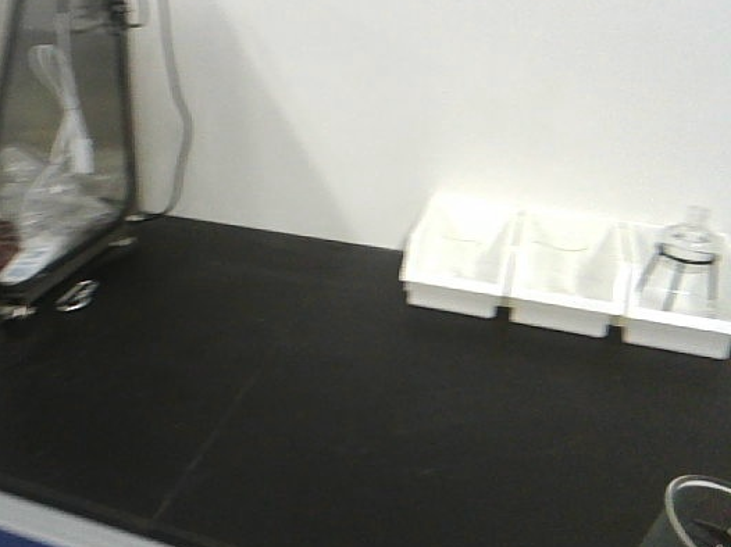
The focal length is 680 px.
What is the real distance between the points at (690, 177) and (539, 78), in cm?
28.0
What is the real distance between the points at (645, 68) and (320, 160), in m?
0.56
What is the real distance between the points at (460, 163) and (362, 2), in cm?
32.3
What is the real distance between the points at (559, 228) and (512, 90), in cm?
25.0
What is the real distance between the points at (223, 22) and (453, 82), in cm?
43.9
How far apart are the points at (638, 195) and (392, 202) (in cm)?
40.9
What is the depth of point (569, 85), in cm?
110.1
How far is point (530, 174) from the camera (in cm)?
117.1
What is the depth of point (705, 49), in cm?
99.3
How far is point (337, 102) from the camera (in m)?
1.24
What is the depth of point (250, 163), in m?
1.35
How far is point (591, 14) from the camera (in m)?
1.05
